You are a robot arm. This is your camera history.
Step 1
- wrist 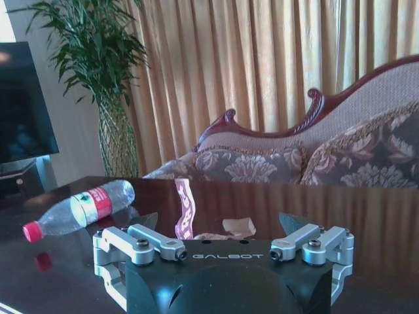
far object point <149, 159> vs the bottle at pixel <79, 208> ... point <149, 159>
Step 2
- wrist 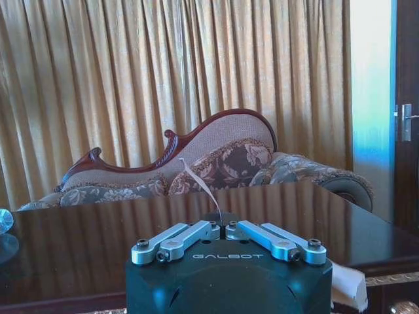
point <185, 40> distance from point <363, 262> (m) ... 2.38
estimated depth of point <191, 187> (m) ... 1.67
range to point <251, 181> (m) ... 1.62
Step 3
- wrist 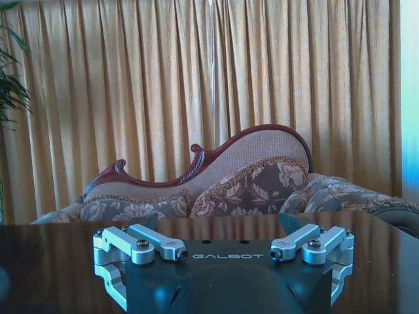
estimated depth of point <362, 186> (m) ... 2.35
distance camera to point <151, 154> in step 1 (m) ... 2.94
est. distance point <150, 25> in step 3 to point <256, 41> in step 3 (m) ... 0.98
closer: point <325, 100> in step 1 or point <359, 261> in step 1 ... point <359, 261> in step 1
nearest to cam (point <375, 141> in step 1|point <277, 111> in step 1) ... point <375, 141> in step 1
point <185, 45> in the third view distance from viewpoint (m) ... 2.31
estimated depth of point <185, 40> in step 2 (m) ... 2.36
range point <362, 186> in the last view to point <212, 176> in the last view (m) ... 1.51
